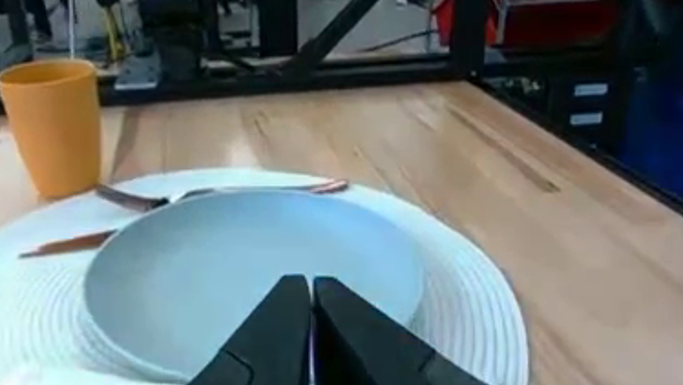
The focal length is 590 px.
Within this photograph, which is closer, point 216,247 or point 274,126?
point 216,247

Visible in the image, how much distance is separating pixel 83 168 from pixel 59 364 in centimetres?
21.9

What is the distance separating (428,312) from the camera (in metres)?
0.327

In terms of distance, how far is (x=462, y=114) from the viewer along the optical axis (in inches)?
24.16

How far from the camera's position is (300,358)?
0.235ft

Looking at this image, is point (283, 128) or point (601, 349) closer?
point (601, 349)

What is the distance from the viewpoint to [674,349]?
317 millimetres

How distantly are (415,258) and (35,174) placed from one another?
0.306m

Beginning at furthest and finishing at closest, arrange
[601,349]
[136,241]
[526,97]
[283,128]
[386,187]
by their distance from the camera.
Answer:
[526,97], [283,128], [386,187], [136,241], [601,349]

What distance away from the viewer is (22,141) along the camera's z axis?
0.434 meters

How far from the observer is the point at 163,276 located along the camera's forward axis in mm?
338

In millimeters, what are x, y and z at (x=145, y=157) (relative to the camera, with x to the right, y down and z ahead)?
(-181, -32, 526)

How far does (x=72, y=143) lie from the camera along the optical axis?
0.446 m

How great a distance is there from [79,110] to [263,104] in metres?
0.237

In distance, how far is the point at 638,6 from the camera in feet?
2.505

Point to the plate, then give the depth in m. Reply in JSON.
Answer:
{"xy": [251, 274], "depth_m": 0.345}

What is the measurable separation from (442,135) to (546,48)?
36.5 centimetres

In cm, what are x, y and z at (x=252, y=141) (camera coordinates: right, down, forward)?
(-8.5, -4.8, 55.3)
